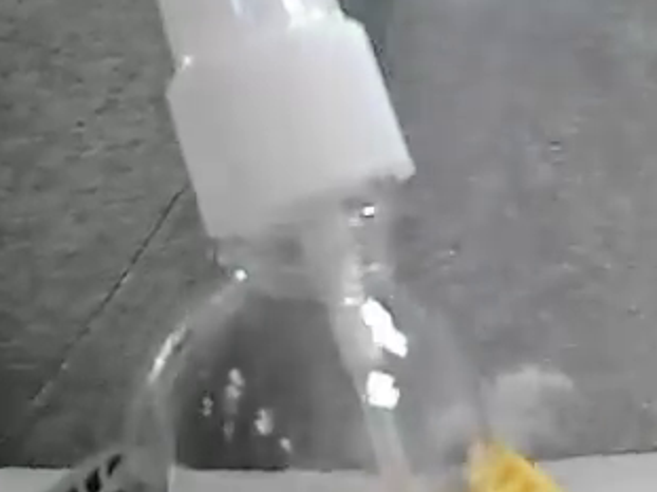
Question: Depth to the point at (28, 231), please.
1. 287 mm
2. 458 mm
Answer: 1

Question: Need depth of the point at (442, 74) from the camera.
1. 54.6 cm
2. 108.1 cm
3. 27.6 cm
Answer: 3

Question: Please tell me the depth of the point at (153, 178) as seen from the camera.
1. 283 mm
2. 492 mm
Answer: 1

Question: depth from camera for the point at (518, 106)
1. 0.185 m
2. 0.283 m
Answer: 2

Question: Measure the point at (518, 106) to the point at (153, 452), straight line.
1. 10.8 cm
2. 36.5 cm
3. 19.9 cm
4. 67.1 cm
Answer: 3

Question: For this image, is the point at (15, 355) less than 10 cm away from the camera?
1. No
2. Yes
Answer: 1

